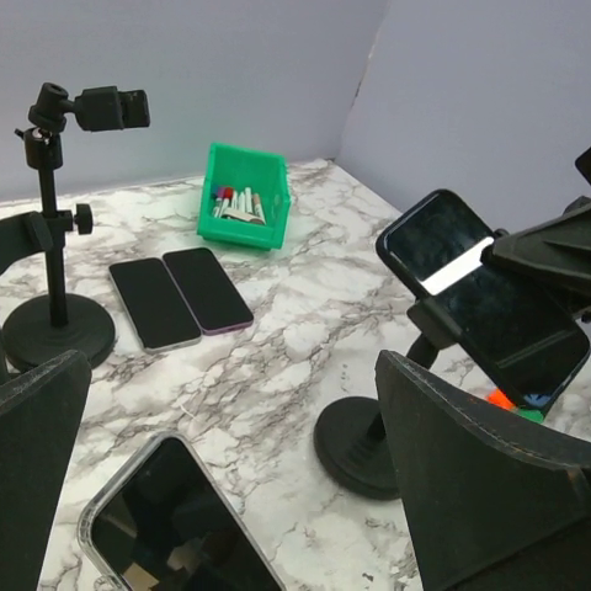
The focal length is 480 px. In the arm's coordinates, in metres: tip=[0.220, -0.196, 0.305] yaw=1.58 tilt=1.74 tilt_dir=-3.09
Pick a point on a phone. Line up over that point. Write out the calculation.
Phone: pixel (484, 296)
Where the gripper would land: (175, 568)
Gap right in the image ~ 0.174 m
Gap up in the image ~ 0.142 m
Image right, in the arm's axes = (cos(yaw), sin(yaw)) = (cos(1.58), sin(1.58)) = (-0.009, 1.000)
Image up, in the arm's axes = (-sin(yaw), cos(yaw)) = (-1.000, -0.009)
Move = gap right * image right + gap up * image up = 0.174 * (-0.009, 1.000) + 0.142 * (-1.000, -0.009) = (-0.144, 0.173) m
Goal = tip + move = (0.220, -0.196) + (-0.144, 0.173) = (0.076, -0.023) m
Distance to move = sqrt((-0.144)**2 + 0.173**2) = 0.225 m
Lined up already (within 0.02 m)? 0.225 >= 0.02, so no
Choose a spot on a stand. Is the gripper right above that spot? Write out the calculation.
Stand: pixel (361, 443)
Where the gripper would land: (175, 568)
Gap right in the image ~ 0.170 m
Gap up in the image ~ 0.165 m
Image right, in the arm's axes = (cos(yaw), sin(yaw)) = (cos(1.58), sin(1.58)) = (-0.009, 1.000)
Image up, in the arm's axes = (-sin(yaw), cos(yaw)) = (-1.000, -0.009)
Move = gap right * image right + gap up * image up = 0.170 * (-0.009, 1.000) + 0.165 * (-1.000, -0.009) = (-0.167, 0.169) m
Goal = tip + move = (0.220, -0.196) + (-0.167, 0.169) = (0.053, -0.027) m
Distance to move = sqrt((-0.167)**2 + 0.169**2) = 0.238 m
Lined up (within 0.02 m)? 0.238 >= 0.02, so no
